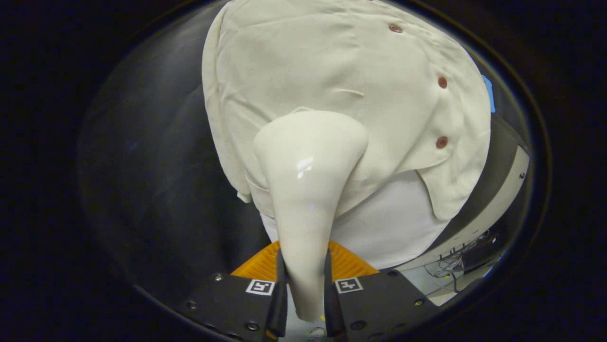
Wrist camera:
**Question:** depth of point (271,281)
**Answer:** 65 millimetres

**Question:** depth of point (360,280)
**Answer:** 60 millimetres

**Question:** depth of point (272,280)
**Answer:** 71 millimetres

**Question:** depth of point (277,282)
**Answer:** 67 millimetres

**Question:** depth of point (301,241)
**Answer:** 97 millimetres

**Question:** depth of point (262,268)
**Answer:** 84 millimetres

